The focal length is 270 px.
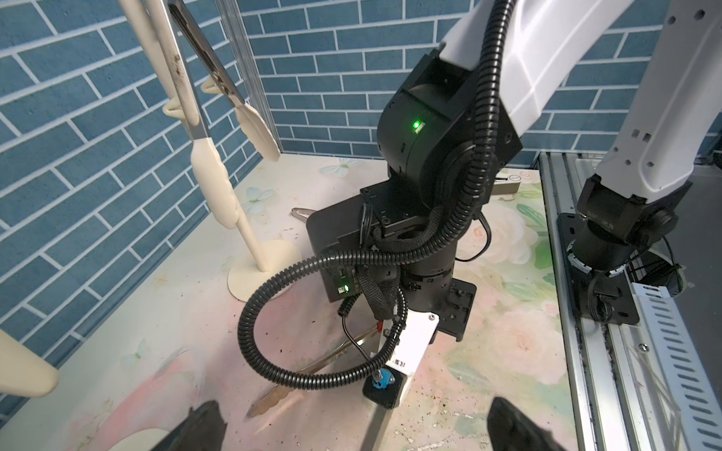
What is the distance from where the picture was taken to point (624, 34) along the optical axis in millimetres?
508

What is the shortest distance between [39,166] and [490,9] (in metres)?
0.591

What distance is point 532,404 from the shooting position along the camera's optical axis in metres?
0.304

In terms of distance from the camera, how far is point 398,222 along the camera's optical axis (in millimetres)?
180

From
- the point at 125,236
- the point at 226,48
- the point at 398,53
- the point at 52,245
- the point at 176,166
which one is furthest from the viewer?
the point at 226,48

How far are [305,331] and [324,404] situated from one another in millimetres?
102

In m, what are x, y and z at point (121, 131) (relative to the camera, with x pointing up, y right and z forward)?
(0.157, -0.430, 0.487)

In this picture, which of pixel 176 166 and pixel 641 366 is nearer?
pixel 641 366

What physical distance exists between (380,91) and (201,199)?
505 millimetres

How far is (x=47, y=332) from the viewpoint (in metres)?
0.402

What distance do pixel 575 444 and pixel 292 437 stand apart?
0.312 meters

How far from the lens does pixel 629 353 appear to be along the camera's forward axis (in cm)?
33.4

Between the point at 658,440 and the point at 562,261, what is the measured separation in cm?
22.4

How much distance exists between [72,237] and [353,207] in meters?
0.525

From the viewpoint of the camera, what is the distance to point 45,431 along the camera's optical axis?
328 mm

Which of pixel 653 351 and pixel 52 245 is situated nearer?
pixel 653 351

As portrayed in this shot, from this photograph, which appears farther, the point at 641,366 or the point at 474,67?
the point at 641,366

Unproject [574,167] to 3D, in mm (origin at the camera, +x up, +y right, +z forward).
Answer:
(114, 457, 605)

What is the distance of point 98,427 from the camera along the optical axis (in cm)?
32.7

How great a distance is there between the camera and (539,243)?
472mm

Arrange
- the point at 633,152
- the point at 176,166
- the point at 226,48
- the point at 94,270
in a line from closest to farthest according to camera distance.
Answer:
the point at 633,152 → the point at 94,270 → the point at 176,166 → the point at 226,48

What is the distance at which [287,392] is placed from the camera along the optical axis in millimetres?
337

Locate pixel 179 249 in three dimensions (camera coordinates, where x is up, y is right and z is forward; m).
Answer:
(-0.048, -0.385, 0.558)
